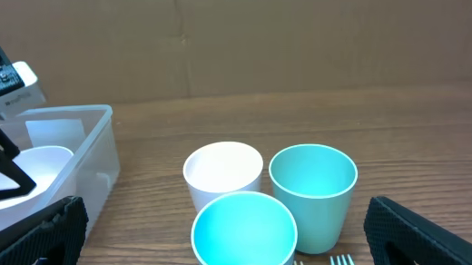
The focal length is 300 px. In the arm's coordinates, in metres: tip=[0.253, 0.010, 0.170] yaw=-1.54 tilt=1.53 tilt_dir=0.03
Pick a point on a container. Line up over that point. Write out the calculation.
Container: at (73, 126)
Spot straight below the gripper: below the picture
Offset right in the picture ≈ -0.216 m
Offset up in the picture ≈ 0.278 m
Picture right, in the arm's axes = (cos(yaw), sin(yaw)) = (cos(-1.54), sin(-1.54)) = (0.031, -1.000)
Picture up, in the arm's axes = (-sin(yaw), cos(yaw)) = (1.000, 0.031)
Move = offset right × picture right + offset up × picture up = -0.216 × (0.031, -1.000) + 0.278 × (1.000, 0.031) = (0.271, 0.225) m
Goal = tip + move = (0.253, 0.010) + (0.271, 0.225) = (0.524, 0.235) m
Distance to move = √(0.271² + 0.225²) = 0.352 m
Lined up before moving (within 0.02 m)? 0.352 ≥ 0.02, so no
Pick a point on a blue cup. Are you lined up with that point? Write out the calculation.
Blue cup: at (245, 226)
Spot straight below the gripper: below the picture
Offset right in the picture ≈ 0.007 m
Offset up in the picture ≈ 0.110 m
Picture right, in the arm's axes = (cos(yaw), sin(yaw)) = (cos(-1.54), sin(-1.54)) = (0.031, -1.000)
Picture up, in the arm's axes = (-sin(yaw), cos(yaw)) = (1.000, 0.031)
Move = offset right × picture right + offset up × picture up = 0.007 × (0.031, -1.000) + 0.110 × (1.000, 0.031) = (0.110, -0.004) m
Goal = tip + move = (0.253, 0.010) + (0.110, -0.004) = (0.363, 0.006) m
Distance to move = √(0.110² + (-0.004)²) = 0.110 m
Lined up (within 0.02 m)? 0.110 ≥ 0.02, so no
